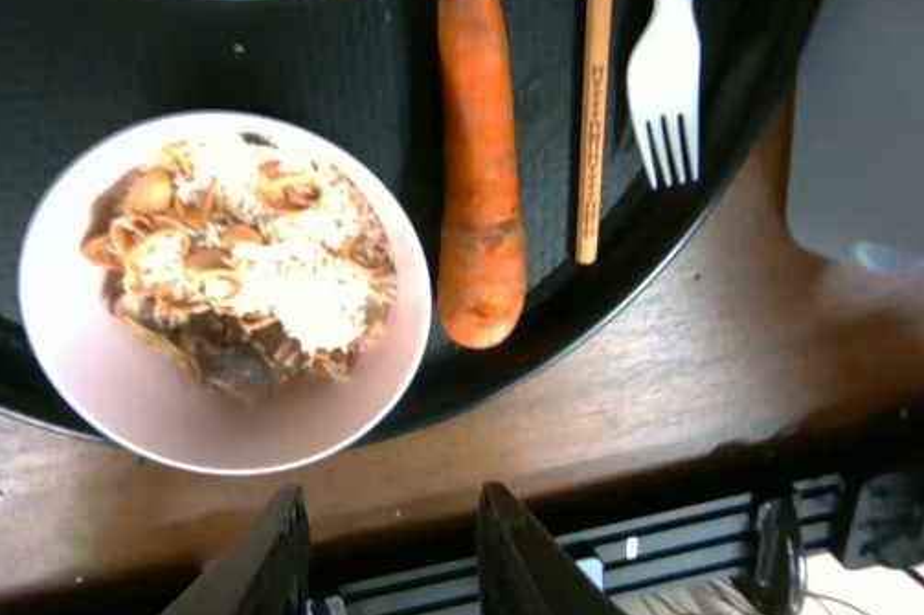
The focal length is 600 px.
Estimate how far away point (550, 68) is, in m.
0.203
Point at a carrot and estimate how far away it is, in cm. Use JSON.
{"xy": [484, 239], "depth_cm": 19.6}
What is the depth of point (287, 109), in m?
0.199
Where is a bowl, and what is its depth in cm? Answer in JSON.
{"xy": [146, 402], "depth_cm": 20.3}
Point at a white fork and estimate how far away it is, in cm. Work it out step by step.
Pixel: (667, 52)
Edge pixels: (627, 80), (698, 80)
Apparent span = 698 − 627 = 71 px
Actual span ≈ 2.4 cm
Depth = focal length × actual span / apparent span = 600 × 2.4 / 71 = 20.3 cm
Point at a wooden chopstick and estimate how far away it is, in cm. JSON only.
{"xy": [599, 8], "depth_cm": 19.2}
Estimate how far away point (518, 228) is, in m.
0.201
